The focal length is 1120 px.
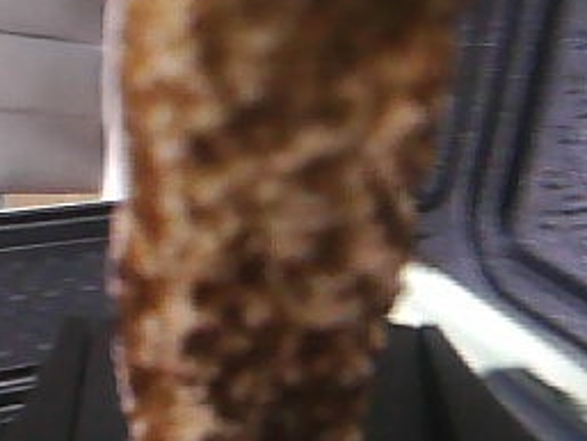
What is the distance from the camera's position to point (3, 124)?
151.2 centimetres

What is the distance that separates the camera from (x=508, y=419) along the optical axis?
0.093m

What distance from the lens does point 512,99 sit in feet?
1.078

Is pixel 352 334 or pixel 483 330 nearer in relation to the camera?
pixel 352 334

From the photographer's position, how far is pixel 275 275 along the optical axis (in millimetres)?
64

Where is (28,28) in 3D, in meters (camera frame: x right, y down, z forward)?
(-0.378, -0.273, 1.570)

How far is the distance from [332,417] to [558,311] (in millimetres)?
245

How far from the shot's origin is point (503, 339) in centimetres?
32.4

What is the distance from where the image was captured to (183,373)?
0.072 meters

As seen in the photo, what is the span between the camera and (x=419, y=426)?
97mm

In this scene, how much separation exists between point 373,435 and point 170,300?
3.4 centimetres

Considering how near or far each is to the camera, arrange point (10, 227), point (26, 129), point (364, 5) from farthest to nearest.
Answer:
point (26, 129)
point (10, 227)
point (364, 5)

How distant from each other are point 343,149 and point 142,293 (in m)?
0.019

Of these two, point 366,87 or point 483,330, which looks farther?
point 483,330

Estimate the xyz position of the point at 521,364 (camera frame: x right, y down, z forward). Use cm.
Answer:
(6.3, 3.9, 31.7)

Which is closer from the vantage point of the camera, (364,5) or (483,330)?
(364,5)

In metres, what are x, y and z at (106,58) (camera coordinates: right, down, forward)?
(-0.275, -0.238, 1.624)

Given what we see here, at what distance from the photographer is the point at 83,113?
1.581 meters

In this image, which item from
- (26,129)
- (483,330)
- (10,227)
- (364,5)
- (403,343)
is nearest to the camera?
(364,5)

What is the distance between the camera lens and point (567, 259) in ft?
1.021

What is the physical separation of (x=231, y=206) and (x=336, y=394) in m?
0.019

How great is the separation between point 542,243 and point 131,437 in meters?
0.242

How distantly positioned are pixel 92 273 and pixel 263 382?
1.037 feet
